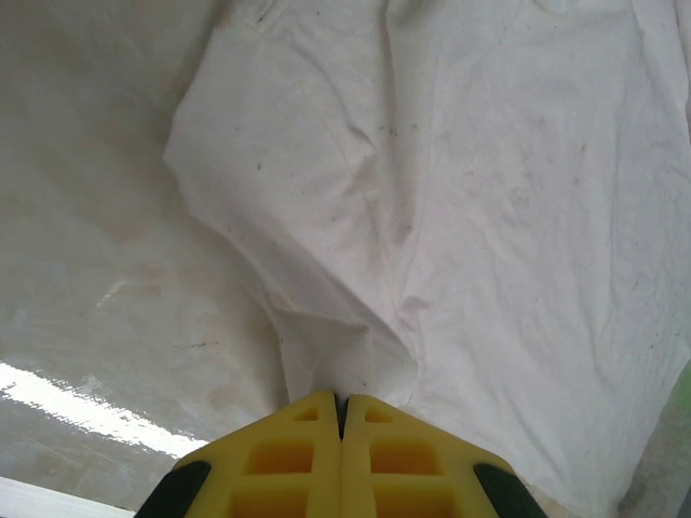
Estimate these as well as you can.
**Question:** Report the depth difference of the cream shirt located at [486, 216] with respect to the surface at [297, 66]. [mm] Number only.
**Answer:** 84

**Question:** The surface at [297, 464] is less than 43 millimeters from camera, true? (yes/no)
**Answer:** No.

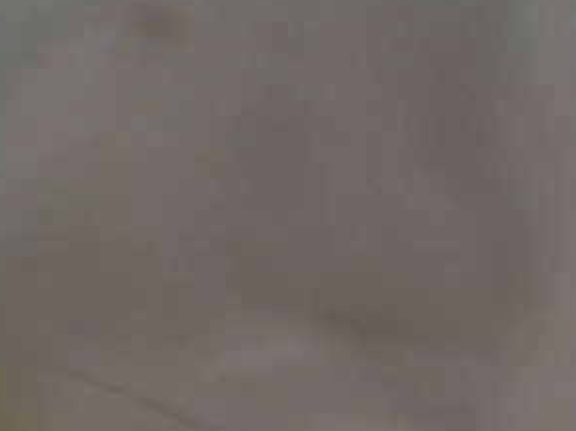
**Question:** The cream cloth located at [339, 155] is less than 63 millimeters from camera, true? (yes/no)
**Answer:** No.

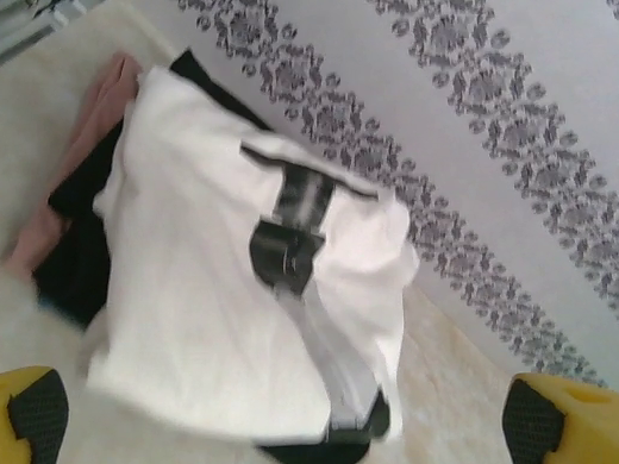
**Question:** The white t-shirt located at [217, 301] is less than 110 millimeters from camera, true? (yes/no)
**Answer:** No.

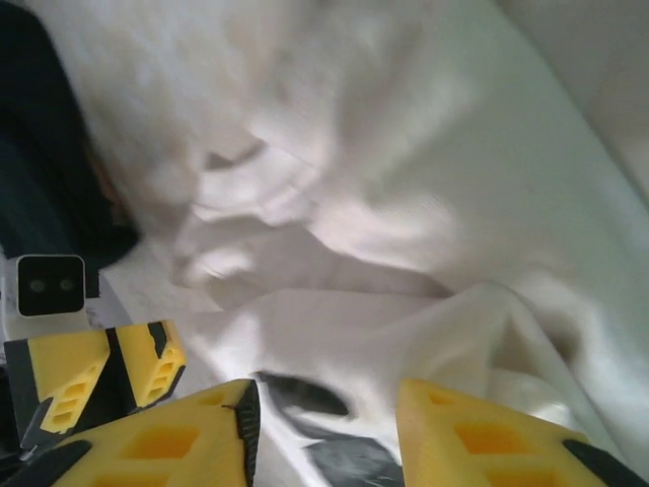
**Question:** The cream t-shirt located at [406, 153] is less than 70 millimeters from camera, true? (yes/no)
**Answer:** No.

